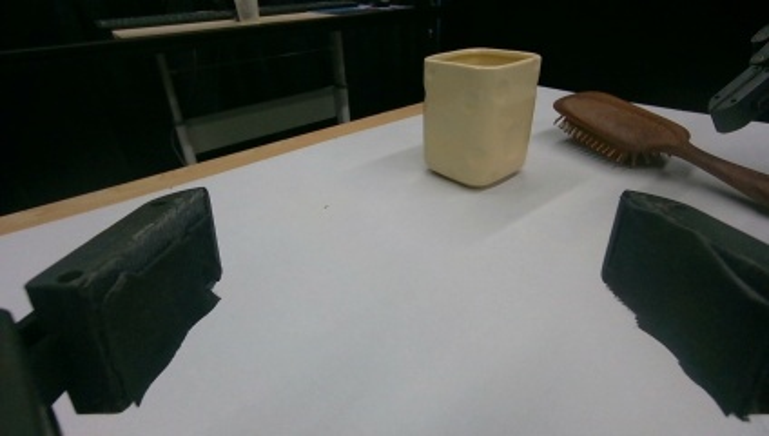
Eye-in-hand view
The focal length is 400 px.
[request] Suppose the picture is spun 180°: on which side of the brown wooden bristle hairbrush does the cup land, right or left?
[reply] right
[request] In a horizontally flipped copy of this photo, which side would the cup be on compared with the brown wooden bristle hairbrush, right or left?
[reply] right
